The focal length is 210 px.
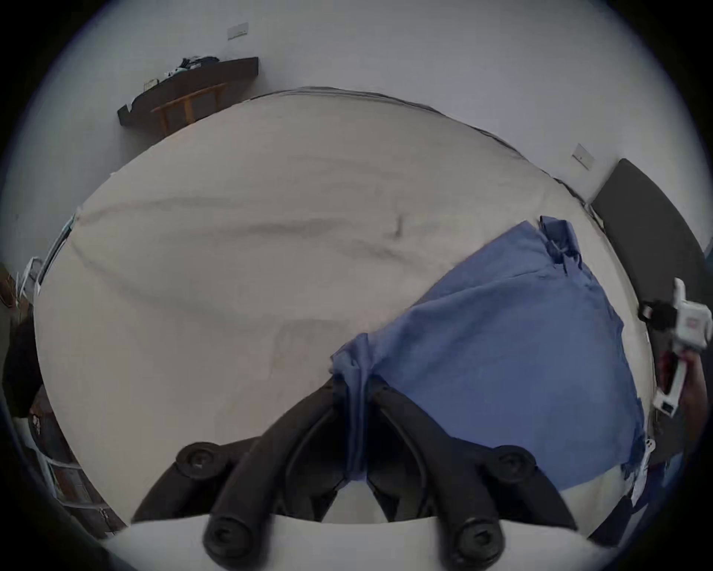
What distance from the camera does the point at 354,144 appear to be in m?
0.325

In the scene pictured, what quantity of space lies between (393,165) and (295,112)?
16.15 inches

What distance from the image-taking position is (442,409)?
11.9 cm

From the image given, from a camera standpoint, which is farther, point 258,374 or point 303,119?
point 303,119

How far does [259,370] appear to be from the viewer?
119 mm

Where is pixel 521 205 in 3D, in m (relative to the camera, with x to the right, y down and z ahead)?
(0.340, -0.168, 0.328)

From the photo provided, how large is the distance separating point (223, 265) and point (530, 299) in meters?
0.299

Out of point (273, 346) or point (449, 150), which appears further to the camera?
point (449, 150)

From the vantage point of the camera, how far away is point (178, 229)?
168 millimetres

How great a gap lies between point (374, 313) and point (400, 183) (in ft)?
0.659

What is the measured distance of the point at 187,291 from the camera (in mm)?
136

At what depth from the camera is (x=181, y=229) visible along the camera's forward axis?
0.553 ft

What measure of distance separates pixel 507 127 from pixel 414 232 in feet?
3.940

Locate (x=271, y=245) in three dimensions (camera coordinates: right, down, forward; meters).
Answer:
(-0.074, -0.035, 0.171)

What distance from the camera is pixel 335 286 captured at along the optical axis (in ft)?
0.522

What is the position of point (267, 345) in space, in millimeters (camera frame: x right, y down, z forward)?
(-59, 39, 128)

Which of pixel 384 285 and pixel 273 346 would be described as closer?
pixel 273 346

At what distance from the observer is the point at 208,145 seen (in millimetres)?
294

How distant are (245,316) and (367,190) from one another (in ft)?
0.634

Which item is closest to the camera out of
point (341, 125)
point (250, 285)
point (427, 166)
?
point (250, 285)

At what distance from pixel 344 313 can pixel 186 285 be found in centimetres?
13.5

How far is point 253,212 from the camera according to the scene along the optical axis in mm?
192

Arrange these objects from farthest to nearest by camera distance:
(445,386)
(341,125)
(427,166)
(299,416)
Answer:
1. (341,125)
2. (427,166)
3. (445,386)
4. (299,416)
